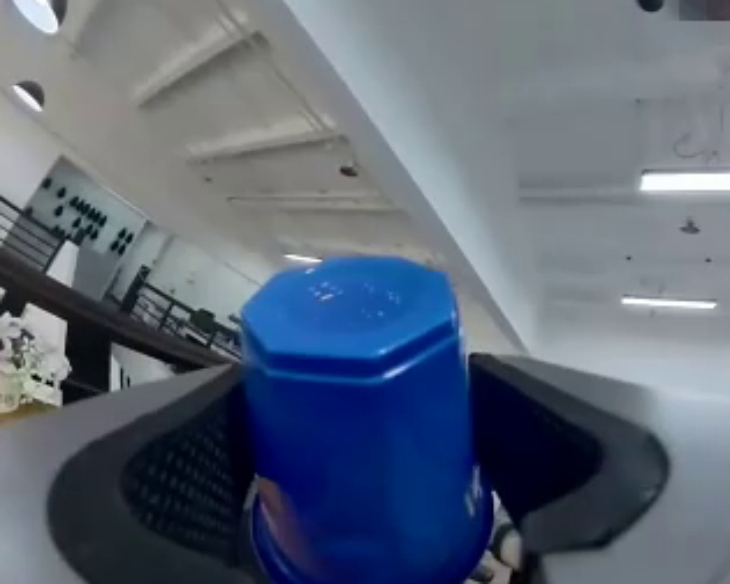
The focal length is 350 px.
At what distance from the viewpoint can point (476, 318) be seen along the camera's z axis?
618.9 centimetres

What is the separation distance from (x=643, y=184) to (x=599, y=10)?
1366mm

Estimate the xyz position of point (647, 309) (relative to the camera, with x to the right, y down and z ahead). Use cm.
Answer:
(460.8, 56.0, 501.3)

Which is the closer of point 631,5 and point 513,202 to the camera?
point 631,5

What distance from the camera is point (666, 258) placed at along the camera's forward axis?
163.92 inches

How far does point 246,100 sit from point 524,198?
400.5cm

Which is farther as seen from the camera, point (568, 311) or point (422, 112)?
point (568, 311)

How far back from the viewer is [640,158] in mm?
2865

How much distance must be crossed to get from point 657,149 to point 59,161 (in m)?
9.609

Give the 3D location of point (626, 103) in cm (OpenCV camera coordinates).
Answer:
(237.2, -151.3, 235.0)

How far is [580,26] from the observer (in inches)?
73.94

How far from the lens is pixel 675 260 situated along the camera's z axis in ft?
13.571

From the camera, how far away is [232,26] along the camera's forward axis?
2.897 metres

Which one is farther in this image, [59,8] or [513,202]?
[513,202]

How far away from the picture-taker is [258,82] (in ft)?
12.229

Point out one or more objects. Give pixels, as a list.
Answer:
- cup (360, 443)

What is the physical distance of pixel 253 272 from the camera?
26.380 ft

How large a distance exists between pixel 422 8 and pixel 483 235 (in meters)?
1.882
